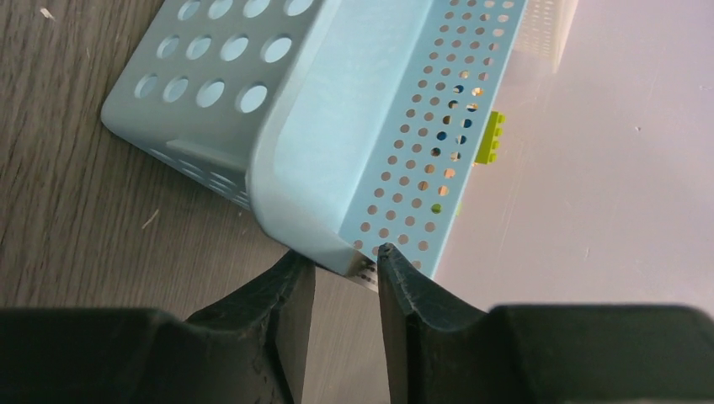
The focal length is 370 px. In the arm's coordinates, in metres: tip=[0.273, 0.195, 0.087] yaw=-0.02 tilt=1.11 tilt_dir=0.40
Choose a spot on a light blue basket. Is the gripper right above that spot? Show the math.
Light blue basket: pixel (311, 103)
Going straight down, the gripper lands at: (216, 209)
Gap right in the picture ≈ 0.077 m
Gap up in the picture ≈ 0.038 m
Picture right, in the arm's axes = (cos(yaw), sin(yaw)) = (cos(-0.02), sin(-0.02)) = (1.000, -0.020)
Picture up, in the arm's axes = (-sin(yaw), cos(yaw)) = (0.020, 1.000)
Move = gap right * picture right + gap up * picture up = 0.077 * (1.000, -0.020) + 0.038 * (0.020, 1.000) = (0.078, 0.036) m
Goal = tip + move = (0.273, 0.195) + (0.078, 0.036) = (0.351, 0.231) m
Distance to move = sqrt(0.078^2 + 0.036^2) = 0.086 m
Lined up (within 0.02 m)? 0.086 >= 0.02, so no
